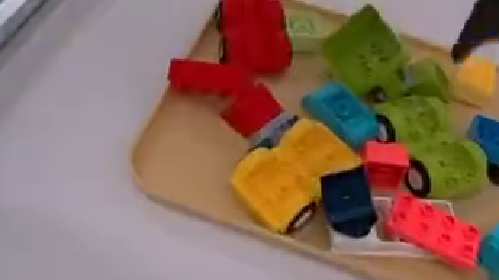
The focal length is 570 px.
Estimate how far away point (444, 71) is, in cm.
55.2
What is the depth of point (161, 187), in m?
0.414
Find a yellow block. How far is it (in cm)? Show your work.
Position in the image: (476, 74)
Endpoints: (456, 74), (493, 86)
Size in pixels = √((493 - 456)² + (86 - 74)²) = 39 px
Physical size ≈ 3.5 cm
Distance from the camera = focal length × physical size / size in pixels = 570 × 3.5 / 39 = 51.2 cm
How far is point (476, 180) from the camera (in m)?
0.435
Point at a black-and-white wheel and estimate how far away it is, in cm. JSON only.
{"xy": [418, 182], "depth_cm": 43.3}
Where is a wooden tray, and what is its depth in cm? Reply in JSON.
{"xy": [186, 153], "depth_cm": 43.8}
